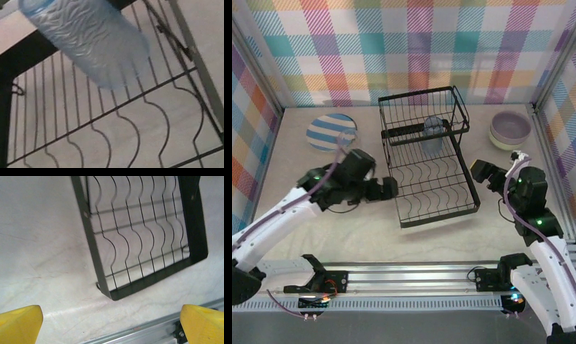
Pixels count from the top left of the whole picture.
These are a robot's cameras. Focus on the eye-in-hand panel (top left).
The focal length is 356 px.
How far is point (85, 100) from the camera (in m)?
0.470
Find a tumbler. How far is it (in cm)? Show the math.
Position in the image: (86, 34)
Endpoints: (64, 52), (110, 4)
Size in the image = √((110 − 64)² + (52 − 4)²) = 66 px
Real size ≈ 7.0 cm
Depth = focal length × real size ÷ size in the image = 356 × 7.0 ÷ 66 = 37.8 cm
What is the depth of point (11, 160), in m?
0.487
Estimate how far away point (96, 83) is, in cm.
43.2
